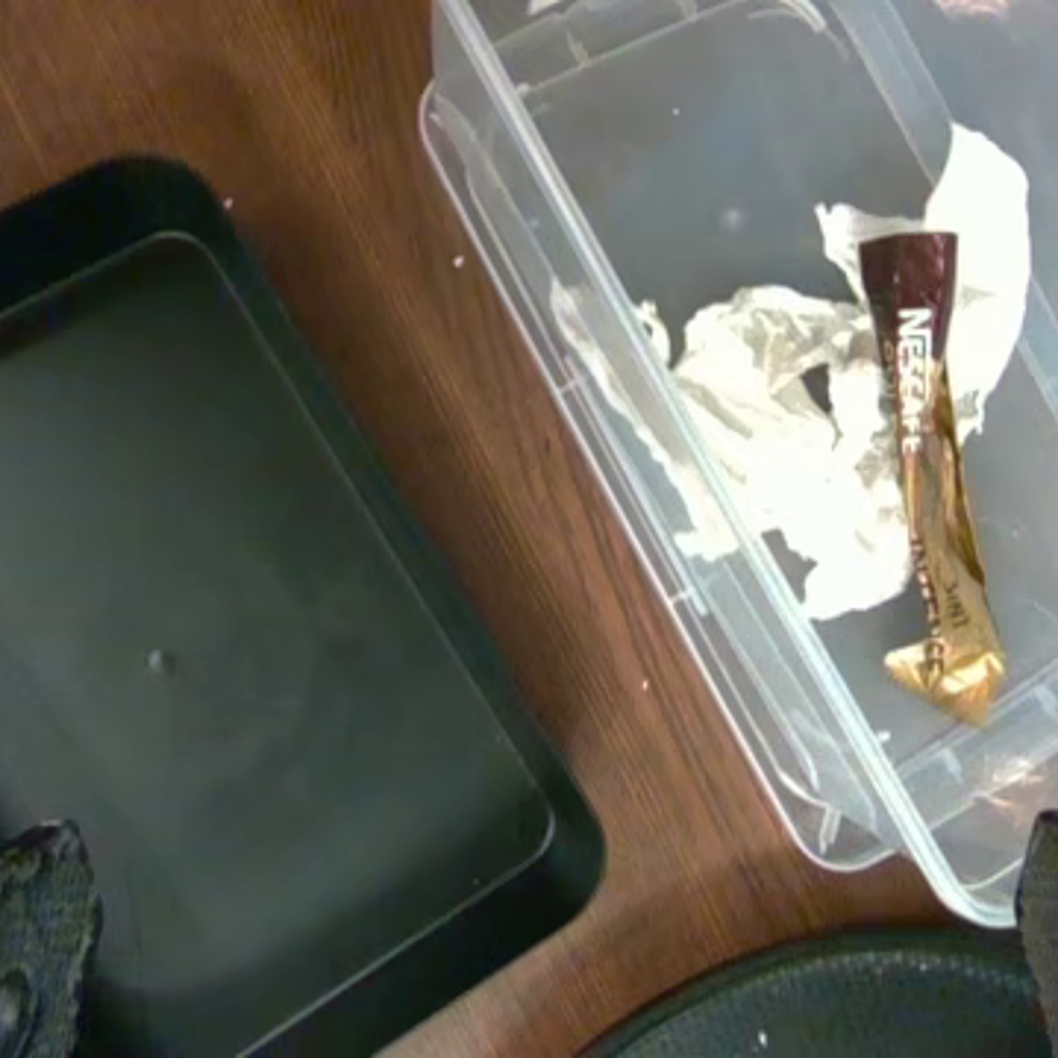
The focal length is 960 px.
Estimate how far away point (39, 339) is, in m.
0.31
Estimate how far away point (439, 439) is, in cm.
33.6
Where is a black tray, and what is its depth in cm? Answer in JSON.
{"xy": [45, 577], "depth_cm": 30.9}
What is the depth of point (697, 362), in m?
0.34
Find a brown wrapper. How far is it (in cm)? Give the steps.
Position in the image: (953, 665)
Opposite edges: (919, 236), (947, 709)
Apparent size = sqrt((947 - 919)^2 + (709 - 236)^2) = 474 px
Actual size ≈ 16.6 cm
Distance = focal length * actual size / apparent size = 960 * 16.6 / 474 = 33.6 cm
